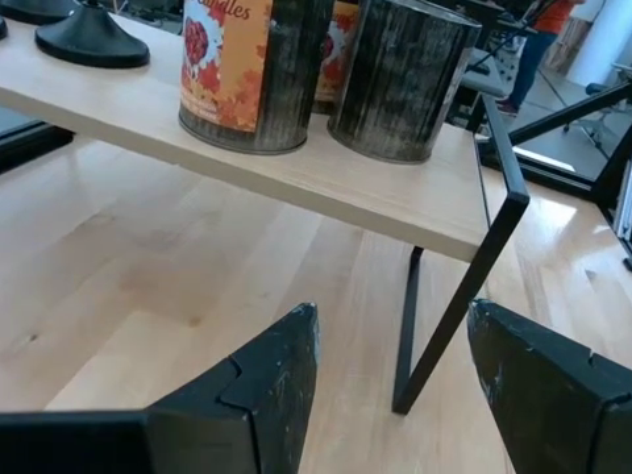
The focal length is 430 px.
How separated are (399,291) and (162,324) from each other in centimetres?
20.8

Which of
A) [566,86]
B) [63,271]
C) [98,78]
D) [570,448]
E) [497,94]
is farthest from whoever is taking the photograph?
[566,86]

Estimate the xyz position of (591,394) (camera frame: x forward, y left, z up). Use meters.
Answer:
(0.057, -0.039, -0.022)

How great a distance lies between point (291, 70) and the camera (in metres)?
0.218

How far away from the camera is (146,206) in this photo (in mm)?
423

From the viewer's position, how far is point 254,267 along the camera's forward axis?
38.3cm

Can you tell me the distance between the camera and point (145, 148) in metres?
0.228

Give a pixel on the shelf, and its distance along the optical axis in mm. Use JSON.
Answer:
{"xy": [320, 171], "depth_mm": 237}

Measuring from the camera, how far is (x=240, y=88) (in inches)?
8.47

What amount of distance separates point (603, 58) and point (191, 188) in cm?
547.4

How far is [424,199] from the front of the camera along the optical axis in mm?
238

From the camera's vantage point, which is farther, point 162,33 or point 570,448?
point 162,33

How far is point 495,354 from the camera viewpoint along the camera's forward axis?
8.7 centimetres

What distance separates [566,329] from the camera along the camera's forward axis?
40.3cm

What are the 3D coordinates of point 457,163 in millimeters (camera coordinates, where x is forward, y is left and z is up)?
(294, -100, 52)

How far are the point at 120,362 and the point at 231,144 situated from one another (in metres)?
0.160

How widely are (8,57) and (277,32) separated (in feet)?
0.569

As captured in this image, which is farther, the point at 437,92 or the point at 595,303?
the point at 595,303
